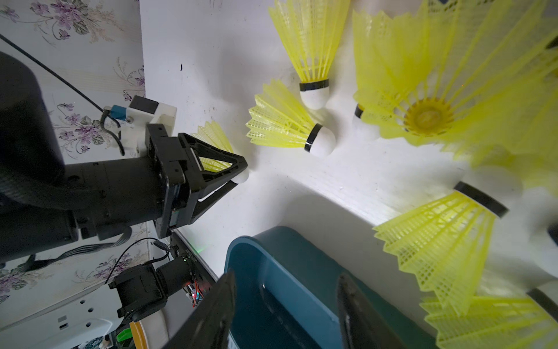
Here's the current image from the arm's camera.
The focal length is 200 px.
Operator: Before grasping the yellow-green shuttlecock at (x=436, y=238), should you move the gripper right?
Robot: yes
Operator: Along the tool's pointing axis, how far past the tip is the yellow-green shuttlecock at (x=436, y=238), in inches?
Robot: approximately 1.1 in
